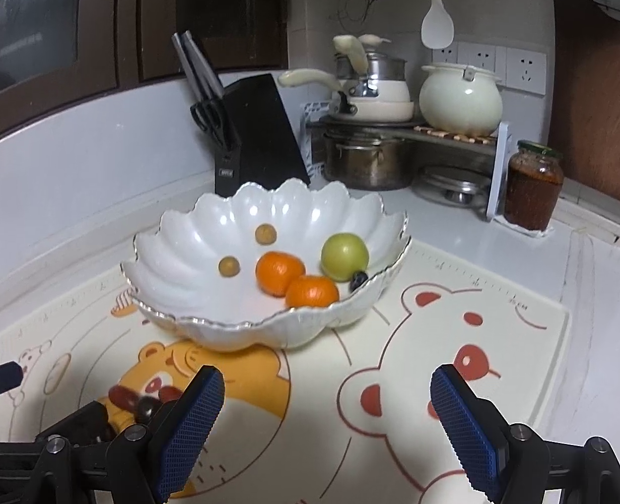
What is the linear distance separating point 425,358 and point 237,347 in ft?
0.488

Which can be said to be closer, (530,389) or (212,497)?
(212,497)

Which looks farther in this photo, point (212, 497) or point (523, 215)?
point (523, 215)

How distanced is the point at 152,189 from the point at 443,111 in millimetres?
523

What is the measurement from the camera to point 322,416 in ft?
0.629

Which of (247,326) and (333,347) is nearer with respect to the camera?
(247,326)

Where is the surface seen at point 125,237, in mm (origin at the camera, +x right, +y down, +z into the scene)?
(-320, -32, 471)

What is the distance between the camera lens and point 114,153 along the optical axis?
424 mm

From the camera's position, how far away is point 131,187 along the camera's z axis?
18.38 inches

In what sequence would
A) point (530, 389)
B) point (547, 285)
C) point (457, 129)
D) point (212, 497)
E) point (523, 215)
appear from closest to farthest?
point (212, 497)
point (530, 389)
point (547, 285)
point (523, 215)
point (457, 129)

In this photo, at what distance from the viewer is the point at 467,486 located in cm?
13.1

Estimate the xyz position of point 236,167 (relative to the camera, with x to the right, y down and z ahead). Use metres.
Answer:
(-0.119, -0.138, 0.482)

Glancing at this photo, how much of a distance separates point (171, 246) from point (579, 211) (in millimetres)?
707

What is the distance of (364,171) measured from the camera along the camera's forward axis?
1.878 ft

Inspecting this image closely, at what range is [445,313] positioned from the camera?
0.277 meters

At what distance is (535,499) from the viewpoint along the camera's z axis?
38 millimetres

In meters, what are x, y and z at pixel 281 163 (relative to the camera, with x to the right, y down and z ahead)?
(-0.051, -0.157, 0.534)

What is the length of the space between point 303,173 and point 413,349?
1.392 feet

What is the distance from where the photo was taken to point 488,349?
22.9 cm

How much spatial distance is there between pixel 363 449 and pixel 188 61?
21.17 inches

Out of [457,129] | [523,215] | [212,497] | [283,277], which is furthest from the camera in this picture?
[457,129]

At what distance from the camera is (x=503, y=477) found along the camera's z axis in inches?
2.03

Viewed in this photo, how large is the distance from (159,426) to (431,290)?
0.964 feet
